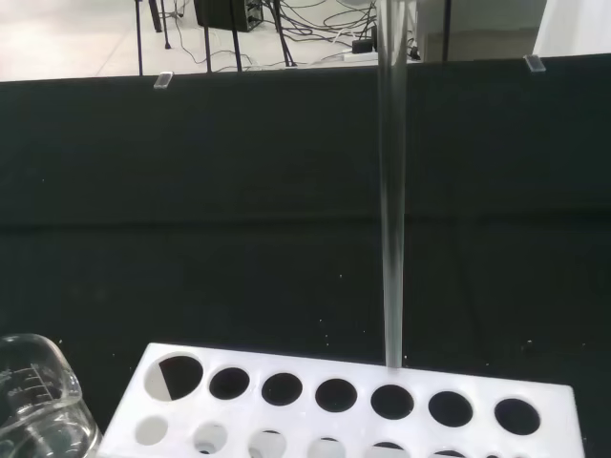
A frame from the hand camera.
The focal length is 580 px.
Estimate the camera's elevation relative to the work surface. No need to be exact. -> 35 centimetres
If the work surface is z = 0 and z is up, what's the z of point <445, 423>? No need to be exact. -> 8 centimetres
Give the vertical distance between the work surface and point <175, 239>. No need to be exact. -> 0 centimetres
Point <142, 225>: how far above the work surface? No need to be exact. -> 0 centimetres
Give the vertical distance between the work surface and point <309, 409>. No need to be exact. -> 9 centimetres
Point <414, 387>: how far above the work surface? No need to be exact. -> 9 centimetres
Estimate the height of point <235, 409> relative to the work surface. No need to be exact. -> 9 centimetres
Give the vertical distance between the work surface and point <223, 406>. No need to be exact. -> 9 centimetres
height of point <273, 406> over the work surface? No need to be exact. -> 9 centimetres
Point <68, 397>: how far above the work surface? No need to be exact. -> 9 centimetres
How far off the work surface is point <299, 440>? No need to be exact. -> 9 centimetres
